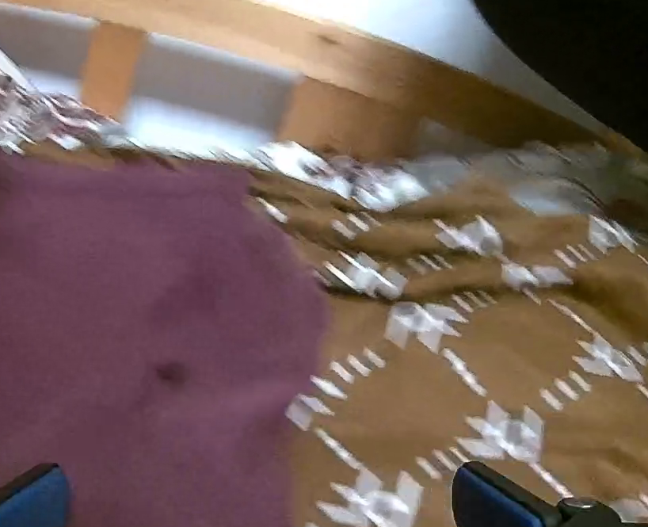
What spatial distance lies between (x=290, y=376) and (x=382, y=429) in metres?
0.049

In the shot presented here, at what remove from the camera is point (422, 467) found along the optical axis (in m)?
0.245

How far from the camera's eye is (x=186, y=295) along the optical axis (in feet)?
0.944

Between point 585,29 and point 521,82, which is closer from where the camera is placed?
point 585,29

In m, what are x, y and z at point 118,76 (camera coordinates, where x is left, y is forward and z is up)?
(0.184, 0.505, 0.176)

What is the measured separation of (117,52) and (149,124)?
0.081m

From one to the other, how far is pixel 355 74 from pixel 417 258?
249 millimetres

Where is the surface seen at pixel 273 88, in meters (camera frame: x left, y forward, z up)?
(0.045, 0.542, 0.166)

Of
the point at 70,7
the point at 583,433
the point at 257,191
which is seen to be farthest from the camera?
the point at 70,7

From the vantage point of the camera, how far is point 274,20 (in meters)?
0.491

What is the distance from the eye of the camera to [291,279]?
30.1cm

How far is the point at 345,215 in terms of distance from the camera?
1.088ft

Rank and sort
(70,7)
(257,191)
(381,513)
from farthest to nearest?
(70,7), (257,191), (381,513)

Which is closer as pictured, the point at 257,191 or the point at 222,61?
the point at 257,191

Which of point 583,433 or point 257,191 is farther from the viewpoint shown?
point 257,191

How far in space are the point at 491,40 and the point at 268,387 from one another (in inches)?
18.41

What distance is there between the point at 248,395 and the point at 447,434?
0.093 m

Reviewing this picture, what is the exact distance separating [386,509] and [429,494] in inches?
0.80

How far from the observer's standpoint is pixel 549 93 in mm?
586

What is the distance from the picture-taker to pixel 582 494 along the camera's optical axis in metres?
0.227

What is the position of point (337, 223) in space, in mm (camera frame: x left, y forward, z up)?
(-7, 327, 22)

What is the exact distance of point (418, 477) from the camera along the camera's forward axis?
24.1cm

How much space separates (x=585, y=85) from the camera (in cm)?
31.7
